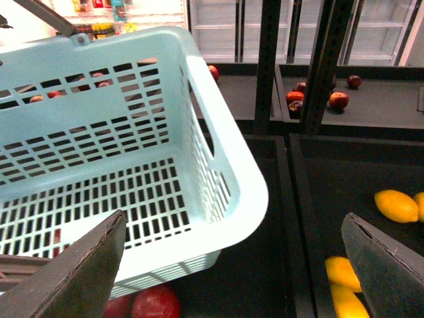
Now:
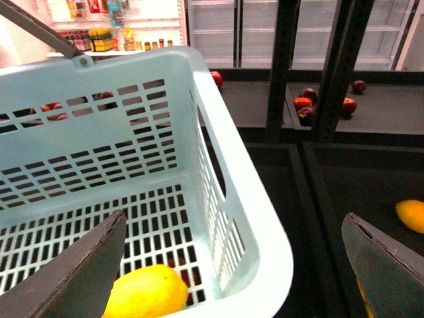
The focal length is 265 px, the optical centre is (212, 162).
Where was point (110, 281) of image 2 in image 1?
on the gripper
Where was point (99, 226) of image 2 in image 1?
on the gripper
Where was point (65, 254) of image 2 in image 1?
on the gripper
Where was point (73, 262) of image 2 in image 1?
on the gripper
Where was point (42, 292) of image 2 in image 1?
on the gripper
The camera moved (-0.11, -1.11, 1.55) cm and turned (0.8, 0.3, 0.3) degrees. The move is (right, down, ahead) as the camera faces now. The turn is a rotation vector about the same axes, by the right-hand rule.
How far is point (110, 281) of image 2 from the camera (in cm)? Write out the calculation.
Match in image 1: it moves with the camera, so can't triangulate
Estimated depth ≈ 8.7 cm
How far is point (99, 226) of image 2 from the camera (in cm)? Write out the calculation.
Match in image 1: it moves with the camera, so can't triangulate
Estimated depth ≈ 8.7 cm
